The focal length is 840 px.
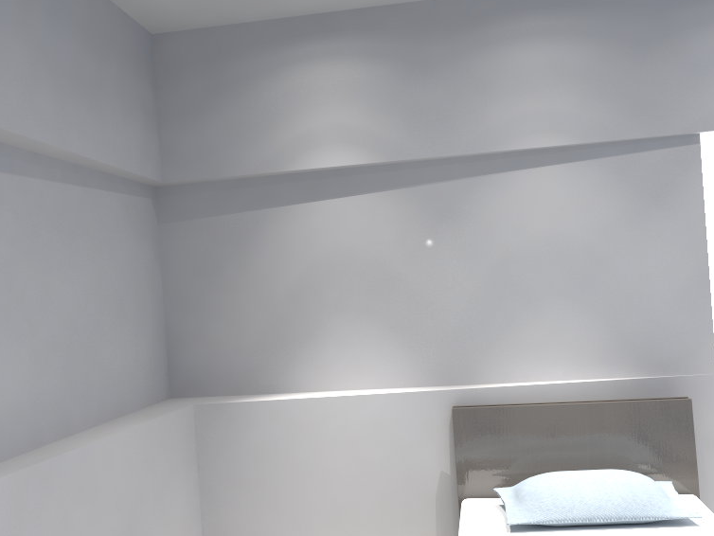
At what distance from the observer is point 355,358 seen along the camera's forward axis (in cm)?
415

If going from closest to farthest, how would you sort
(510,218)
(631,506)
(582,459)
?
(631,506), (582,459), (510,218)

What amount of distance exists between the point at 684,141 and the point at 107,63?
8.58 feet

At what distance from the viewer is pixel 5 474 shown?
2.53 meters

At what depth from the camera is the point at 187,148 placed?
13.7ft

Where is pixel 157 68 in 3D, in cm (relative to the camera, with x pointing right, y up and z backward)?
(-100, 100, -421)

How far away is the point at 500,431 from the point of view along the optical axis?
3.82 m

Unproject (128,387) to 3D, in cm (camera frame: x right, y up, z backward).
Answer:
(-105, -55, -380)

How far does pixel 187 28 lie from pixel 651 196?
2374 millimetres

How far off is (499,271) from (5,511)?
245 cm

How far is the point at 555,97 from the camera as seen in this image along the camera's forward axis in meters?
3.98

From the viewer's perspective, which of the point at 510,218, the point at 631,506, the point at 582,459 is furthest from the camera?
the point at 510,218

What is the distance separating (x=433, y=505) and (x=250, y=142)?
1.96m

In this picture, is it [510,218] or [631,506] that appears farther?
[510,218]

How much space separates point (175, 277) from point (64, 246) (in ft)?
3.36

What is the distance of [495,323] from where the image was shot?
4.05m

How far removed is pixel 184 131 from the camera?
13.7 feet

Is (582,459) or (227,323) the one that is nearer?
(582,459)

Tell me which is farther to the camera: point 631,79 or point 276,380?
point 276,380

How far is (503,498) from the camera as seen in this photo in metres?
3.50

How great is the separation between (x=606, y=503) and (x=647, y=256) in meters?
1.25

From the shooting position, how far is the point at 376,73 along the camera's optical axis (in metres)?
4.08

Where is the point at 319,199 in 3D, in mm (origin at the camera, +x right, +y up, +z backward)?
(-187, 342, -4189)
